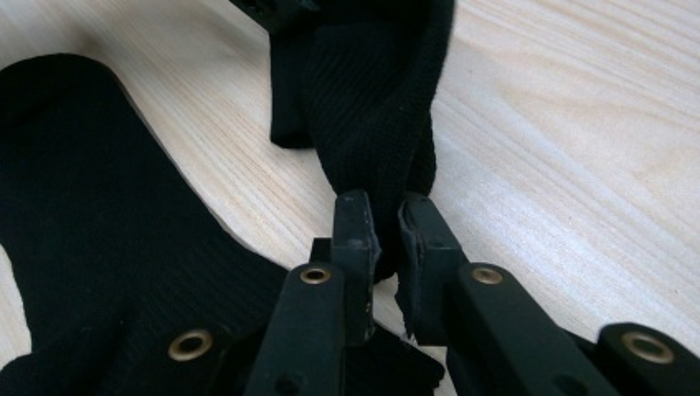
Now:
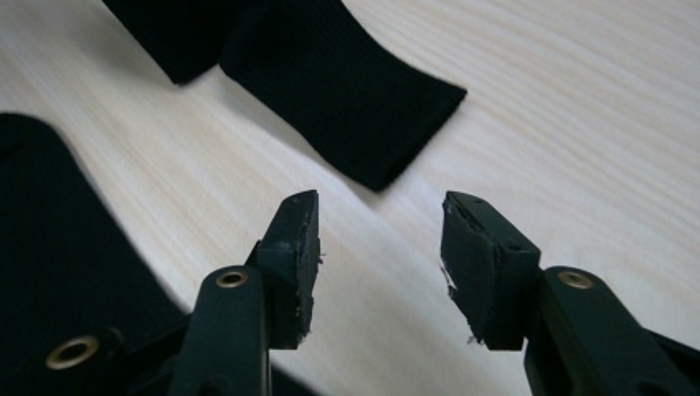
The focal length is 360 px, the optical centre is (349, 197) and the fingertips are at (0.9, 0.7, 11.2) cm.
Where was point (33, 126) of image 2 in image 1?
[84, 67]
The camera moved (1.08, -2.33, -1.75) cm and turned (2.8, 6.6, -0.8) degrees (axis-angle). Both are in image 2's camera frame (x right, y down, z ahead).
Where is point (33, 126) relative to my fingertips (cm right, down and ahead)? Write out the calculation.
Same point in image 1: (84, 67)
Lens distortion: small
Without the rotation = (84, 67) rotated by (-2.8, -6.6, 0.8) degrees = (21, 71)
Parallax in y = 71 - 126 = -55 px
Pixels from centre = 71 - 197 = -126 px
Depth = (focal length × move down - pixels from centre × move ahead) / parallax = (360 × (-2.33) - (-126) × (-1.75)) / (-55) = (-838.8 - 220.5) / (-55) = -1059.3 / (-55) = 19.3 cm
Right of the camera ≈ -17.1 cm
Down from the camera ≈ -3.9 cm
Offset = (right, down, depth) - fingertips = (-17.1, -3.9, 19.3) - (0.9, 0.7, 11.2) = (-18.0, -4.6, 8.1) cm
Is that point where the fingertips would close? no
